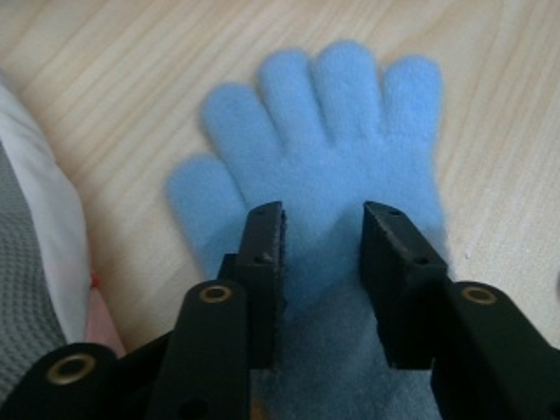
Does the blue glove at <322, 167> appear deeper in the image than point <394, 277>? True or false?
True.
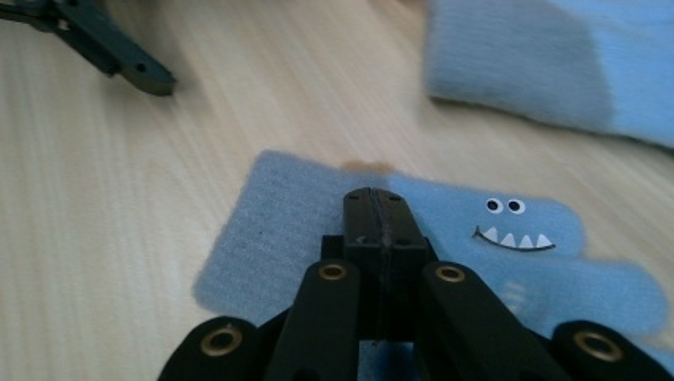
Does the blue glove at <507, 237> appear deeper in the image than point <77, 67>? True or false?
False.
